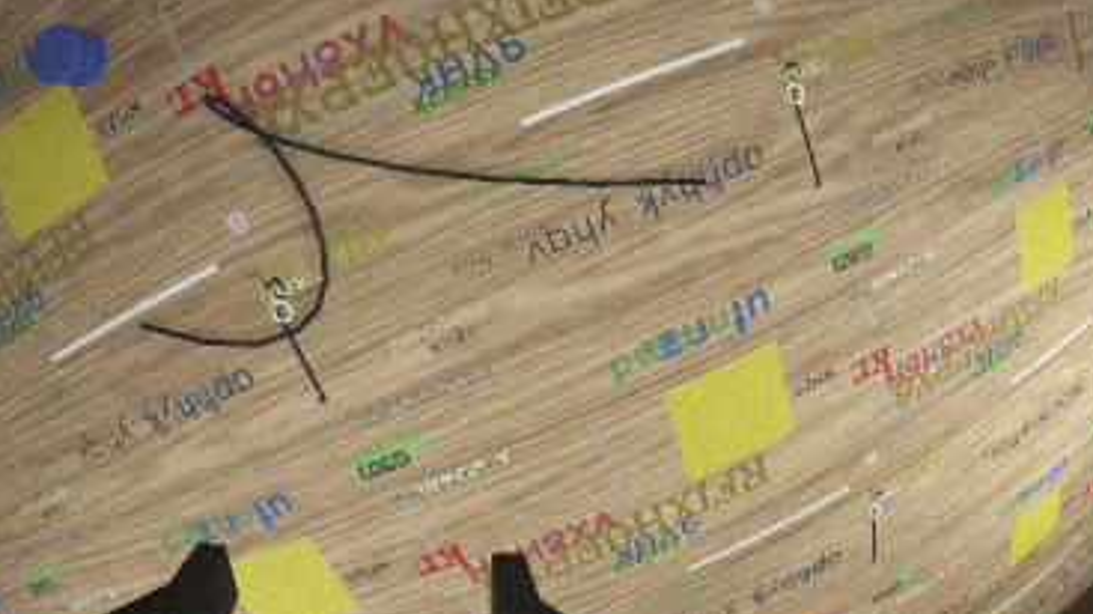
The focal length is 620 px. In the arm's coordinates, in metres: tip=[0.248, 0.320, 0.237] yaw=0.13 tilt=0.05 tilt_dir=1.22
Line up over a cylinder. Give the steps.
Cylinder: pixel (67, 55)
Where the gripper would land: (407, 302)
Error right in the picture ~ -0.203 m
Error up in the picture ~ 0.167 m
Picture right, in the arm's axes = (cos(yaw), sin(yaw)) = (cos(0.13), sin(0.13)) = (0.992, 0.130)
Picture up, in the arm's axes = (-sin(yaw), cos(yaw)) = (-0.130, 0.992)
Move = error right * picture right + error up * picture up = -0.203 * (0.992, 0.130) + 0.167 * (-0.130, 0.992) = (-0.223, 0.139) m
Target = tip + move = (0.248, 0.320) + (-0.223, 0.139) = (0.025, 0.459) m
Distance to move = sqrt((-0.223)**2 + 0.139**2) = 0.263 m
Lined up already (within 0.02 m)? 0.263 >= 0.02, so no
